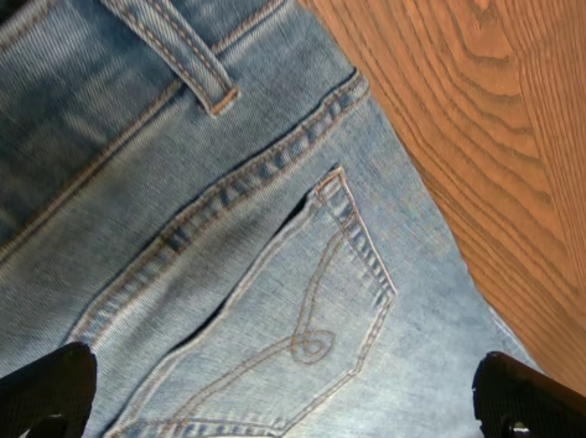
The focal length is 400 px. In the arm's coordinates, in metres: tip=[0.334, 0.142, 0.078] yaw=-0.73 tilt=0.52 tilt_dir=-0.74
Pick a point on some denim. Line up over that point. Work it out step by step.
Denim: at (164, 208)
Spot straight below the gripper: (181, 228)
Offset right in the image ≈ -0.006 m
Offset up in the image ≈ 0.010 m
Image right, in the arm's axes = (cos(yaw), sin(yaw)) = (cos(-0.73), sin(-0.73)) = (0.745, -0.667)
Image up, in the arm's axes = (-sin(yaw), cos(yaw)) = (0.667, 0.745)
Move = offset right × image right + offset up × image up = -0.006 × (0.745, -0.667) + 0.010 × (0.667, 0.745) = (0.002, 0.011) m
Goal = tip + move = (0.334, 0.142) + (0.002, 0.011) = (0.336, 0.153) m
Distance to move = √(0.002² + 0.011²) = 0.011 m
Lined up before the move (within 0.02 m)? 0.011 < 0.02, so yes
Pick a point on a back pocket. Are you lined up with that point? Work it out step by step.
Back pocket: at (276, 354)
Spot straight below the gripper: (181, 228)
Offset right in the image ≈ 0.041 m
Offset up in the image ≈ -0.083 m
Image right, in the arm's axes = (cos(yaw), sin(yaw)) = (cos(-0.73), sin(-0.73)) = (0.745, -0.667)
Image up, in the arm's axes = (-sin(yaw), cos(yaw)) = (0.667, 0.745)
Move = offset right × image right + offset up × image up = 0.041 × (0.745, -0.667) + (-0.083) × (0.667, 0.745) = (-0.025, -0.089) m
Goal = tip + move = (0.334, 0.142) + (-0.025, -0.089) = (0.309, 0.053) m
Distance to move = √((-0.025)² + (-0.089)²) = 0.092 m
Lined up (within 0.02 m)? 0.092 ≥ 0.02, so no
